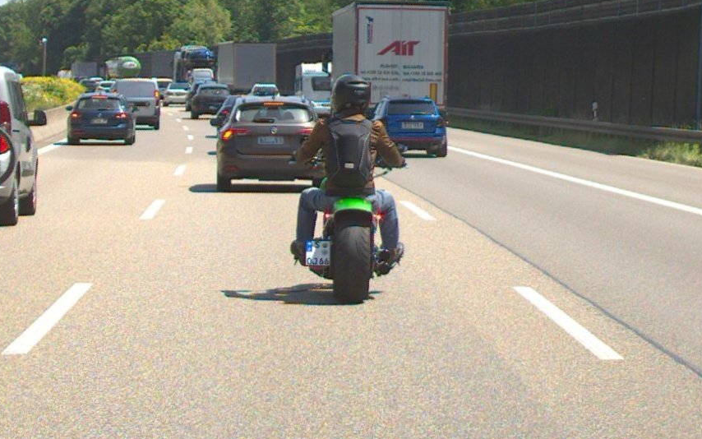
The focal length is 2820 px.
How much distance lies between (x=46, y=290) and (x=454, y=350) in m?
5.45

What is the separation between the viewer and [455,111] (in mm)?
77336

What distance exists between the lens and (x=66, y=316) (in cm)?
1910

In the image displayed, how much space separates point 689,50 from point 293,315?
60093 millimetres

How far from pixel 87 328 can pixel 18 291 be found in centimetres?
347

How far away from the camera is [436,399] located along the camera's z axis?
47.2 ft

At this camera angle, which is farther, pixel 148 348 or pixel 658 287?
pixel 658 287

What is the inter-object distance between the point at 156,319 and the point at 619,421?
20.8 ft

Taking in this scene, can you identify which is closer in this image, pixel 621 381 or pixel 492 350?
pixel 621 381

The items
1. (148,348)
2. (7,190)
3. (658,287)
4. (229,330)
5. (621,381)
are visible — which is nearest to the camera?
(621,381)

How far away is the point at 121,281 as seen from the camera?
23.0 meters

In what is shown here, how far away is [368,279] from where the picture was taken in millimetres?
19489

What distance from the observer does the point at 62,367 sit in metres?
15.9

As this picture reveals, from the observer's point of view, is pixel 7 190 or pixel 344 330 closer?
pixel 344 330

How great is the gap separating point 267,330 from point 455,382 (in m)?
3.47

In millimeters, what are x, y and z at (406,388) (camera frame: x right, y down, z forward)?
(293, 889, 14949)

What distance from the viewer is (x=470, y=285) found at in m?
23.0

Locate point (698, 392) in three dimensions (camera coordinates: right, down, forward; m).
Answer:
(1.82, 0.90, 14.79)

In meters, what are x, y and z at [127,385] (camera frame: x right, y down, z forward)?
(-1.19, 0.87, 14.93)

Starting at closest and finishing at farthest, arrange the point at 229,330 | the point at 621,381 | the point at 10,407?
the point at 10,407
the point at 621,381
the point at 229,330

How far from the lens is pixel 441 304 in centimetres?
2057

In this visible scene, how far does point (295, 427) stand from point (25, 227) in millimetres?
17958

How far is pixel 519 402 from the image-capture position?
14.3 meters
